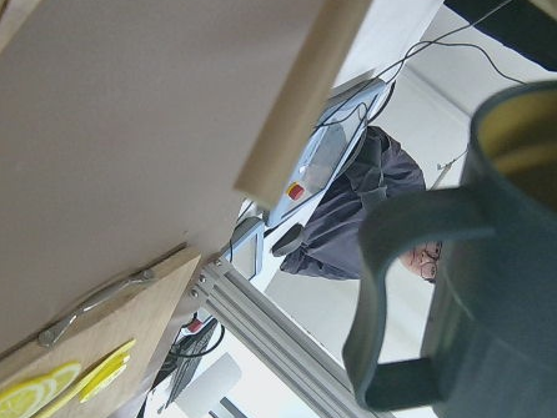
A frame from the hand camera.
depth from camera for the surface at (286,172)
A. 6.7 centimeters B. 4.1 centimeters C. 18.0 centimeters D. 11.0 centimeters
D
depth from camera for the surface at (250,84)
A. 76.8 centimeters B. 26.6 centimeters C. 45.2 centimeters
C
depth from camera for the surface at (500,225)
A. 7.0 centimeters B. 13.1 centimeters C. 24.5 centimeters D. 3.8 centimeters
B
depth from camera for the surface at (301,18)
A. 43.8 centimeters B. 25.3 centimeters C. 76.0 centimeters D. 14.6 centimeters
A
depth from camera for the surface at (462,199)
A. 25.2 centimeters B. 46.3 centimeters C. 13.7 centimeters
C
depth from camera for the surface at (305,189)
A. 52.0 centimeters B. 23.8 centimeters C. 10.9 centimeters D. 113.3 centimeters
D
